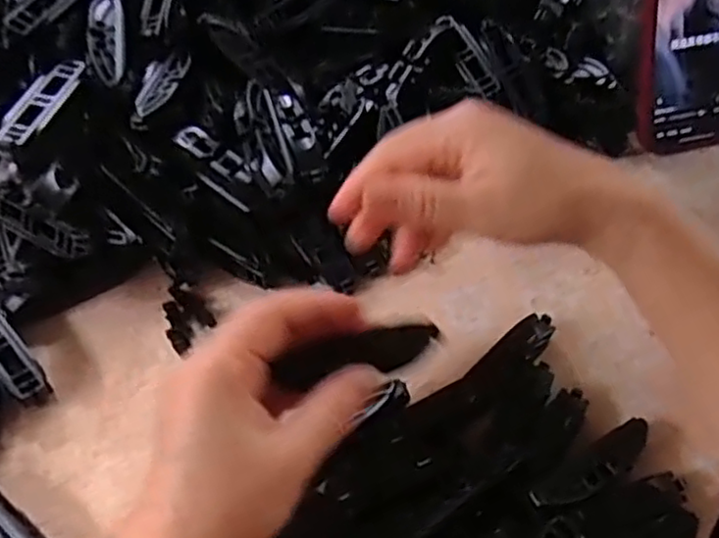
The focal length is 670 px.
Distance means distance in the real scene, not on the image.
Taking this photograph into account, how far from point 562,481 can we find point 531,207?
124 mm

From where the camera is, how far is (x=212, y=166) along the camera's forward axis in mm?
389

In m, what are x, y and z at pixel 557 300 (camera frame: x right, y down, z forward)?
(0.115, 0.019, 0.375)

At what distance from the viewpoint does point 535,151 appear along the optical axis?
0.947 feet

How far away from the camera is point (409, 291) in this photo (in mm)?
388

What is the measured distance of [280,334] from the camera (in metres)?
0.267

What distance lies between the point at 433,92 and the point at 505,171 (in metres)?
0.168

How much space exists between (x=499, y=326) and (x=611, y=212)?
4.22 inches

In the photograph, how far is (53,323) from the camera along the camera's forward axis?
1.295 ft

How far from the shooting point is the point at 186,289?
397 millimetres

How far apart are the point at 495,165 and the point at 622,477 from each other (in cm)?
15.5

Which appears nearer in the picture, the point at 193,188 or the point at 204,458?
the point at 204,458

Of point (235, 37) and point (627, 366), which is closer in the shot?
point (627, 366)

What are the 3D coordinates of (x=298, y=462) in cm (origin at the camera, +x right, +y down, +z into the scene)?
(-2.2, 7.3, 24.8)

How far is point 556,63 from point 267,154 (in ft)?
0.633

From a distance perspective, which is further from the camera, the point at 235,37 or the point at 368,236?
the point at 235,37

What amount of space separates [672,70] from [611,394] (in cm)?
20.4

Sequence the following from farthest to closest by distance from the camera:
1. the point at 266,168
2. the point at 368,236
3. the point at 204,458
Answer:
the point at 266,168
the point at 368,236
the point at 204,458

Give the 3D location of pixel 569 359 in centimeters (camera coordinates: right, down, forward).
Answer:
(11.6, 5.0, 35.3)

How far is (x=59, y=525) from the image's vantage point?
327 millimetres

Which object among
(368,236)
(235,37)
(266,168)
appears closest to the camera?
(368,236)

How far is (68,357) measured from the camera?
1.256 ft

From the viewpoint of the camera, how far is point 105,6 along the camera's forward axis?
1.403ft
